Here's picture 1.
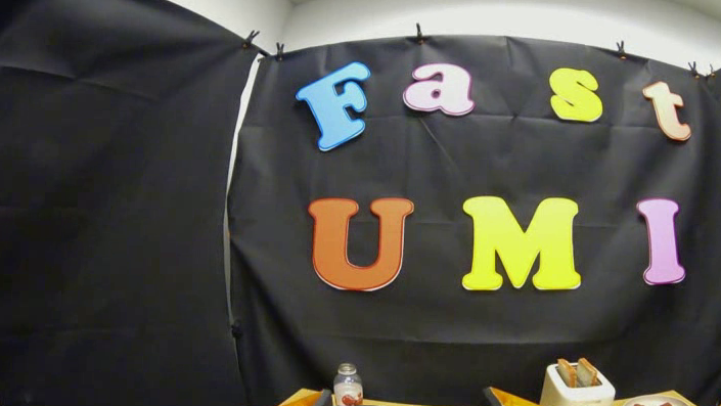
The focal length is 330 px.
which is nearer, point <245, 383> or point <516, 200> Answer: point <516, 200>
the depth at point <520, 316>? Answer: ~26.8 in
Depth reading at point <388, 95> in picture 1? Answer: ~37.7 in
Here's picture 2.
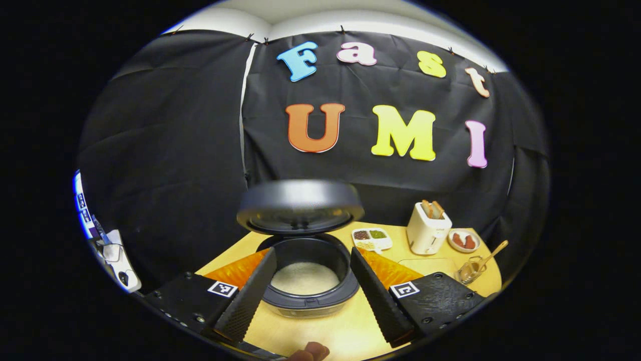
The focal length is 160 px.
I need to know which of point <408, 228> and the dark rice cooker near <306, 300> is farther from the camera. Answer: point <408, 228>
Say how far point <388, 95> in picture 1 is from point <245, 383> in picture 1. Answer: ~44.7 in
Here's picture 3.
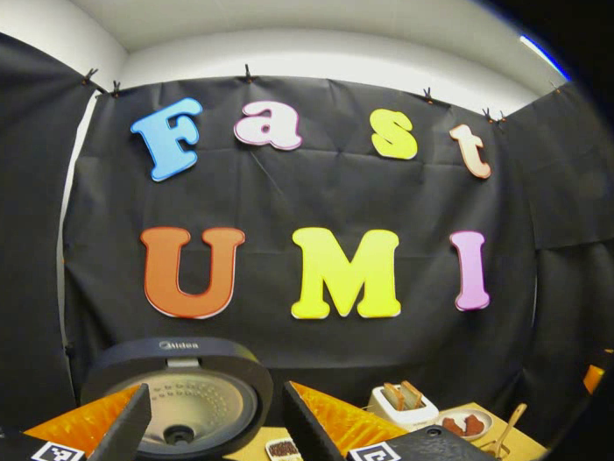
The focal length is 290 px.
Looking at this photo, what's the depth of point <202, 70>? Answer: ~38.0 in
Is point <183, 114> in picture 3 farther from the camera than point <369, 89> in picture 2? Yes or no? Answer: yes
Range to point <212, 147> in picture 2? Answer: ~27.2 in
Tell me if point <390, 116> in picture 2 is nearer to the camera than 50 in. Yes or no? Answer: yes
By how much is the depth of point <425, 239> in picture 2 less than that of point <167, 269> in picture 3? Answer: 11.2 in
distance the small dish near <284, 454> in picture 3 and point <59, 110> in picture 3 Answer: ~52.2 in
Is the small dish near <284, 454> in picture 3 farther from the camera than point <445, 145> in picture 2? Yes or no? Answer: no
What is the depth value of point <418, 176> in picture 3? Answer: ~36.0 in
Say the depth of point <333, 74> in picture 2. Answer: ~25.0 in
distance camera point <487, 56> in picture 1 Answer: ~35.3 in
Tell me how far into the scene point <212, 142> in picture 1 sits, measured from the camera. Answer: ~37.4 in
